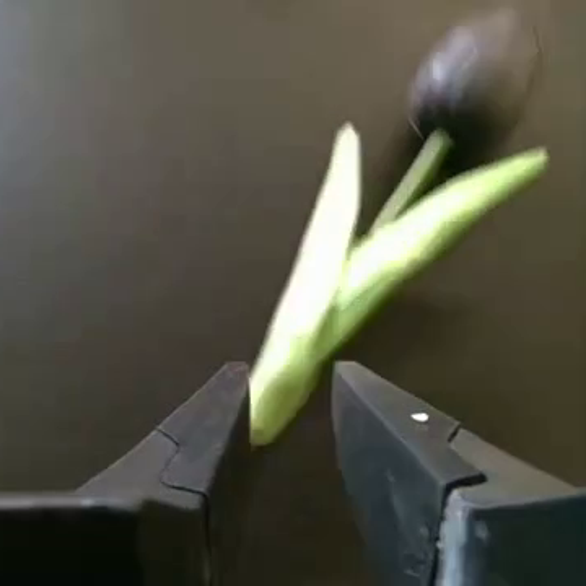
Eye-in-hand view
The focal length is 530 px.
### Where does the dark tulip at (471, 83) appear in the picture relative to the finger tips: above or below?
above

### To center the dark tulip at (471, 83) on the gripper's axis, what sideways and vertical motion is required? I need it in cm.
right 6.0 cm, then up 5.9 cm

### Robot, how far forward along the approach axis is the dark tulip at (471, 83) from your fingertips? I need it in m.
0.084 m

